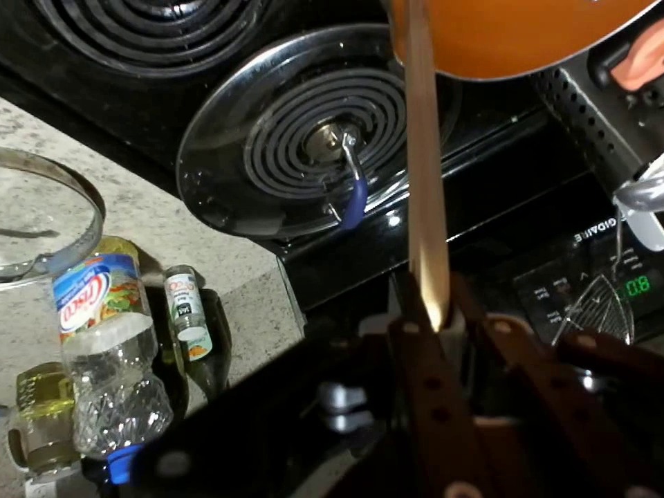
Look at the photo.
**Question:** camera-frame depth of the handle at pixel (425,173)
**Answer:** around 16.1 centimeters

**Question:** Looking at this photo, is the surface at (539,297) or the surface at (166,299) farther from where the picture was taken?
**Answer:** the surface at (166,299)

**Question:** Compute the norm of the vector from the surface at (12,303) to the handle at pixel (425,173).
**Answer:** around 69.3 centimeters

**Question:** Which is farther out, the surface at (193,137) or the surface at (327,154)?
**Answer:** the surface at (327,154)

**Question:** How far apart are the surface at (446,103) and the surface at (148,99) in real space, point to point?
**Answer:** around 30.1 centimeters

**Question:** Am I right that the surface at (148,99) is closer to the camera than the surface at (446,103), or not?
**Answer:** yes

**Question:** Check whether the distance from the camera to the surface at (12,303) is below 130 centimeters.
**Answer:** yes

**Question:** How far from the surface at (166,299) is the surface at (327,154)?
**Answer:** around 35.2 centimeters

